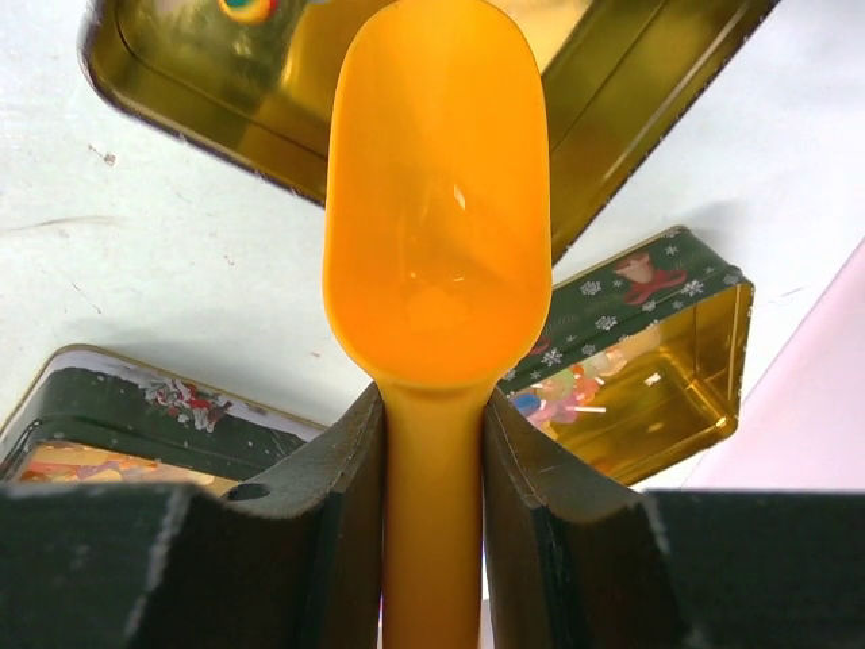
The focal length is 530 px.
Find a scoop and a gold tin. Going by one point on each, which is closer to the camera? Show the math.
Scoop: at (437, 277), depth ≈ 12.8 cm
Gold tin: at (629, 377), depth ≈ 38.6 cm
Depths: 12.8 < 38.6
Closer to the camera: scoop
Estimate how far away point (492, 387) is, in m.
0.125
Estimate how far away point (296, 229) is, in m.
0.236
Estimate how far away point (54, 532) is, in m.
0.033
